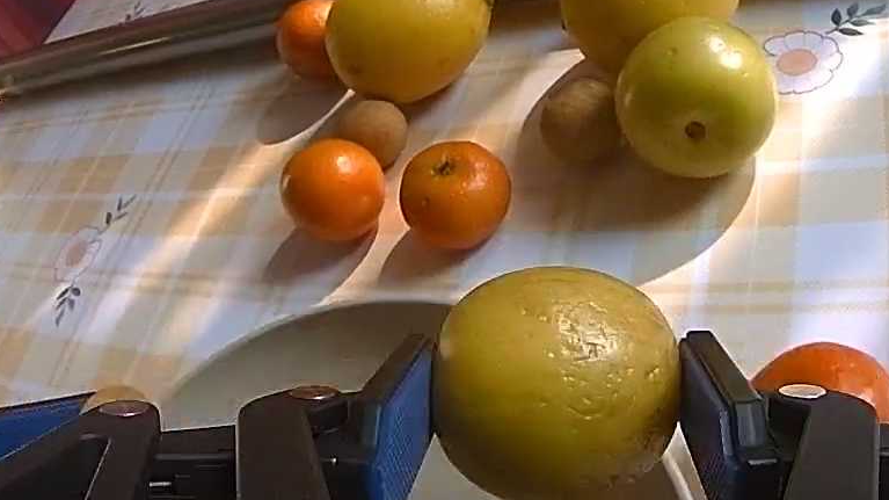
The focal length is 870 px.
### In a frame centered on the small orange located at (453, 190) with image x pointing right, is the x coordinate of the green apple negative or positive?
positive

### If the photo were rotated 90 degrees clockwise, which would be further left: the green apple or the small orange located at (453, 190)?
the small orange

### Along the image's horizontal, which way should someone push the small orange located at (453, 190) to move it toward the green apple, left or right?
right

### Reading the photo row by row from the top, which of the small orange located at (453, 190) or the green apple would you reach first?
the green apple

